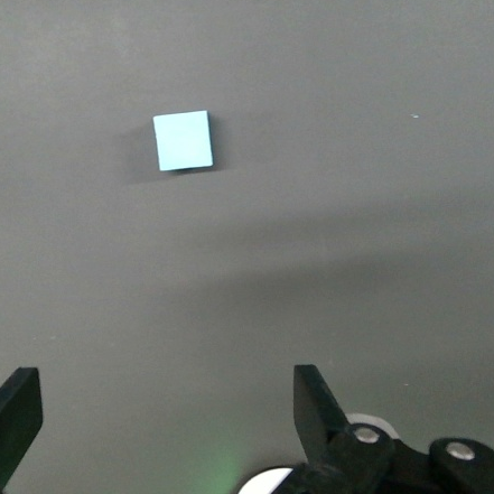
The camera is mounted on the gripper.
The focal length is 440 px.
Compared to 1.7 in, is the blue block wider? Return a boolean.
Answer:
True
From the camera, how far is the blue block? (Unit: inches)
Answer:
18.7 in
